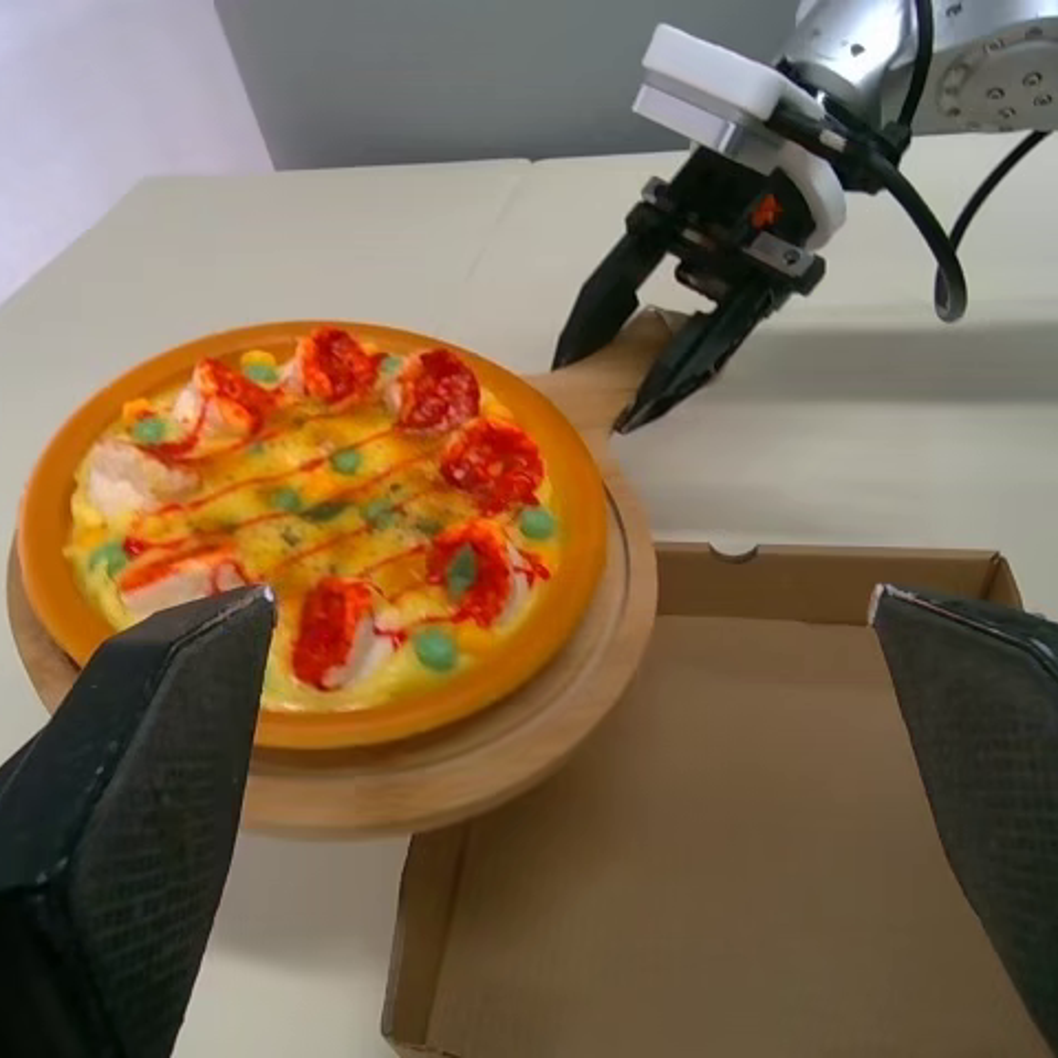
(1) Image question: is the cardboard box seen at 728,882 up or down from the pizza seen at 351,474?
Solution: down
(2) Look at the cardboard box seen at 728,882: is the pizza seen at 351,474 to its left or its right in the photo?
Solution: left
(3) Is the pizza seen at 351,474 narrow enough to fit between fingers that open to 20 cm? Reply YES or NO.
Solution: YES
